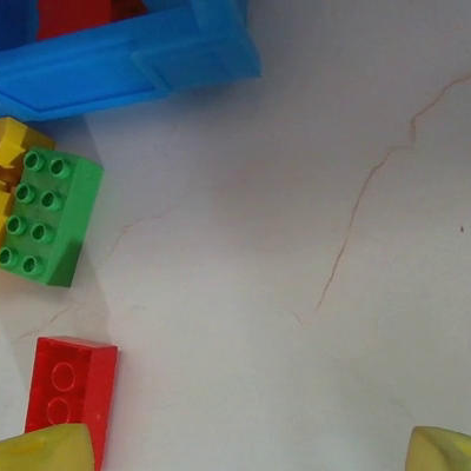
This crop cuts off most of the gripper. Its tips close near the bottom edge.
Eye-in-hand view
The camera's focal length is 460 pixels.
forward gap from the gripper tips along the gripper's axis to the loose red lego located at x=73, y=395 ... 9 cm
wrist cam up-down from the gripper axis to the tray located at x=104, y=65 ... 7 cm up
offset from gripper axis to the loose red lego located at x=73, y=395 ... 8 cm left, 7 cm down
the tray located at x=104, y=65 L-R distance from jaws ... 6 cm left
